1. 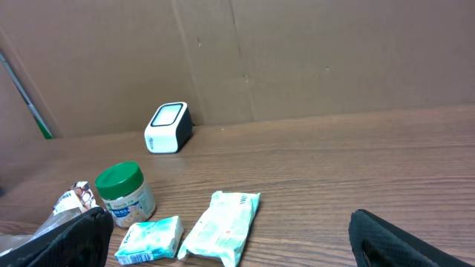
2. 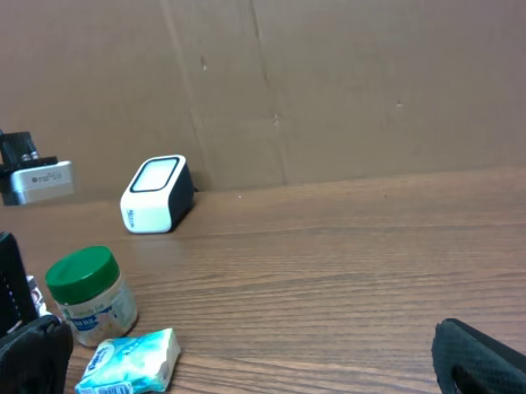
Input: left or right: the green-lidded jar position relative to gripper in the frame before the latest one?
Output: Left
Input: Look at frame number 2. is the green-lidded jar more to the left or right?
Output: Left
